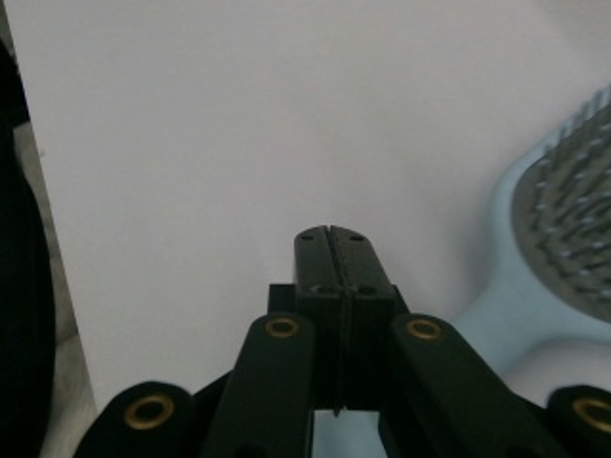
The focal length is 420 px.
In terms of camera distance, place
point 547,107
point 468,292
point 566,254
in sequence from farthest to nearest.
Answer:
point 547,107 > point 468,292 > point 566,254

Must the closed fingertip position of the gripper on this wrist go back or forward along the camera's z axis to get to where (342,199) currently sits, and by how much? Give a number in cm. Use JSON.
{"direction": "forward", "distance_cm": 5.0}

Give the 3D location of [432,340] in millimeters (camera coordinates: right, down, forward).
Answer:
(20, 17, 65)

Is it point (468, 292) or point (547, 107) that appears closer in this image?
point (468, 292)

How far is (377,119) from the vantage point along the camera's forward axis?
17.5 centimetres

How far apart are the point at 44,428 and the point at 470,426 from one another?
0.205 metres

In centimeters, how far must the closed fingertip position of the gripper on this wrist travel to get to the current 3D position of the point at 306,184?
5.9

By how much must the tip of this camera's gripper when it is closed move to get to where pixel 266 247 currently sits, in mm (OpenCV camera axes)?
(-18, 0, 45)

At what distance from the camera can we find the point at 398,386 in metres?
0.067

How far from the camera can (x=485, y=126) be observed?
0.561ft

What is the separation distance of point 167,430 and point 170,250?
0.116 meters

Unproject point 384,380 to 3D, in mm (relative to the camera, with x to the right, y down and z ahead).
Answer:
(14, 27, 73)

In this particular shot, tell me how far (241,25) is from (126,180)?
0.306ft

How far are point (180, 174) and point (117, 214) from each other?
3.0 centimetres

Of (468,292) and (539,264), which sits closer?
(539,264)

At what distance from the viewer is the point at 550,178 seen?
0.448 feet

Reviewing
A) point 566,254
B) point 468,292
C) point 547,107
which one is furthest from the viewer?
point 547,107

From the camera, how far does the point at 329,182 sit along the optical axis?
0.544ft

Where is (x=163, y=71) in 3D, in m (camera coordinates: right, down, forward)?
(-0.067, -0.074, 0.190)

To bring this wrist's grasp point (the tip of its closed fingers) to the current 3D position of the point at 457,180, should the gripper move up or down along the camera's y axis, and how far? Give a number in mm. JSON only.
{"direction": "up", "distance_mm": 25}

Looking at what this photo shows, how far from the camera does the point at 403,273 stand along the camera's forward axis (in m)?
0.151

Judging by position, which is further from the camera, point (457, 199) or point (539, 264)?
point (457, 199)

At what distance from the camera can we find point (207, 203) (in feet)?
0.542

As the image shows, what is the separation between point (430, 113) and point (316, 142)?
4.9cm

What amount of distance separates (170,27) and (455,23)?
135 millimetres

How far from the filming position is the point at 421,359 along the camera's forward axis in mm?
61

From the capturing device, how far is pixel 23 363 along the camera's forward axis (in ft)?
0.555
